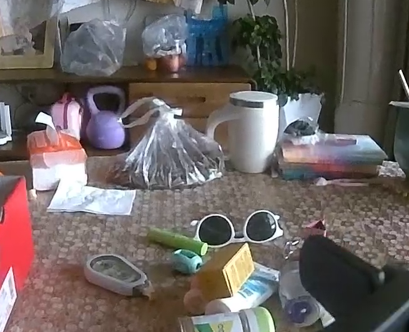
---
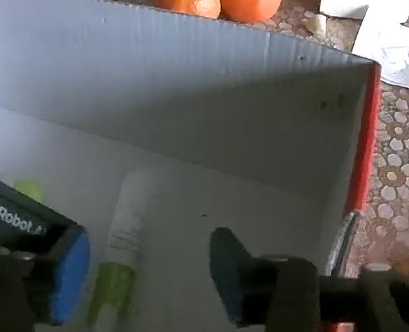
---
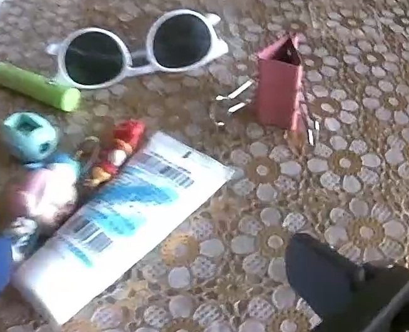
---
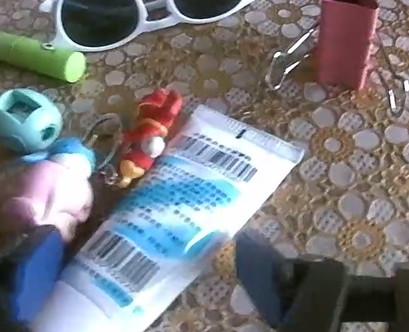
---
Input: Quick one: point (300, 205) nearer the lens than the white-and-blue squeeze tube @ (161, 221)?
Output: No.
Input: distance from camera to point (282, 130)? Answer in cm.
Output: 20.6
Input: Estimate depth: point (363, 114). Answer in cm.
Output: 20.7
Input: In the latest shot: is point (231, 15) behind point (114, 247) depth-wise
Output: Yes.
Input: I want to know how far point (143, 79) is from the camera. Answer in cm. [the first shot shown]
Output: 184.6
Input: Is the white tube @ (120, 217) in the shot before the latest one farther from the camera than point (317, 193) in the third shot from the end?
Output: No.
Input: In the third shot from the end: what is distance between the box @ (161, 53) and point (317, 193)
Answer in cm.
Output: 12.1
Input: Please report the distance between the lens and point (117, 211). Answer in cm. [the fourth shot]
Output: 16.2
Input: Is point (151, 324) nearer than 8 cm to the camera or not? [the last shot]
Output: No.
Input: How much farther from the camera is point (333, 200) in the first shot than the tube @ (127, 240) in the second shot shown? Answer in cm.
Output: 47.6
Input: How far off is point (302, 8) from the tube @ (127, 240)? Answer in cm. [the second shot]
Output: 28.7
